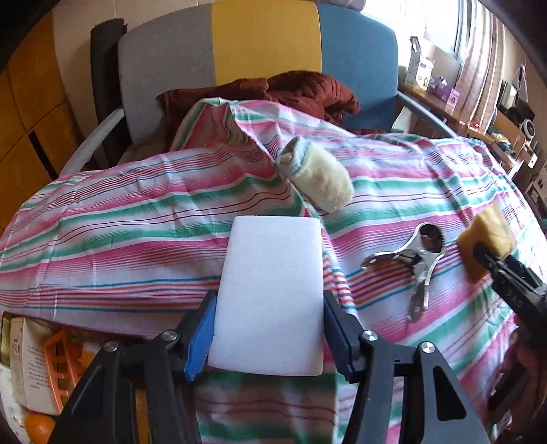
Is the 4 cm opening of the gripper wide enough for the white foam block seen at x=268, y=318? Return a boolean. False
Judging by the image, which way, down or up, should the dark red cloth seen at x=316, y=94 go to reach the white foam block seen at x=268, y=318? Down
What is the depth of the dark red cloth seen at x=316, y=94 relative to the white foam block seen at x=268, y=318, as seen from the camera: farther or closer? Farther
